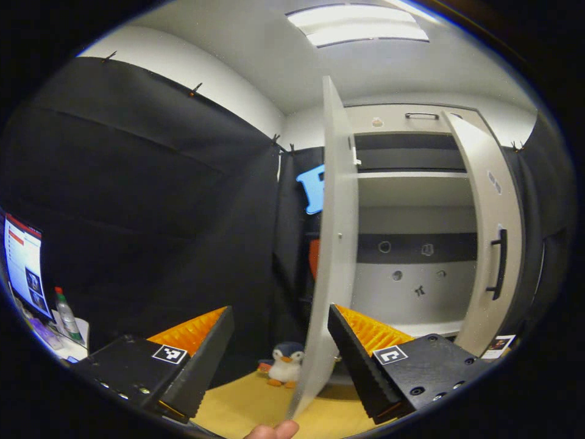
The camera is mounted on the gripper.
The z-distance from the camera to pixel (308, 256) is 1033 millimeters.
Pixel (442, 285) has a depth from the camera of 512 millimeters.
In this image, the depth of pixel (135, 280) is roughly 442 millimeters.
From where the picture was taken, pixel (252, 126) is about 955 millimeters away.
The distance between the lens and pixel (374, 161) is 628 millimeters.
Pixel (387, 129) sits 469 millimeters from the camera.
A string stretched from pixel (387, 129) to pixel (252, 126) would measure 747 millimeters.
